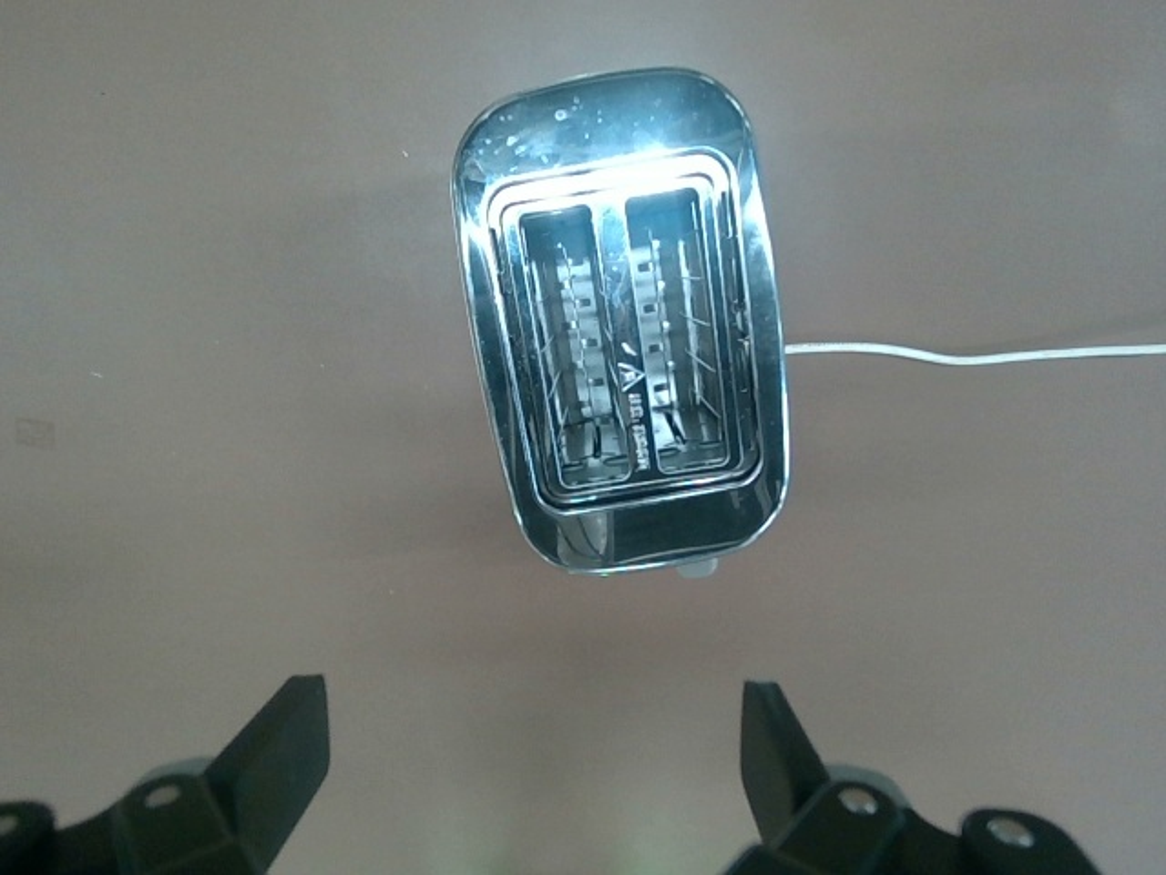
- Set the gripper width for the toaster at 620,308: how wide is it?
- Around 15 cm
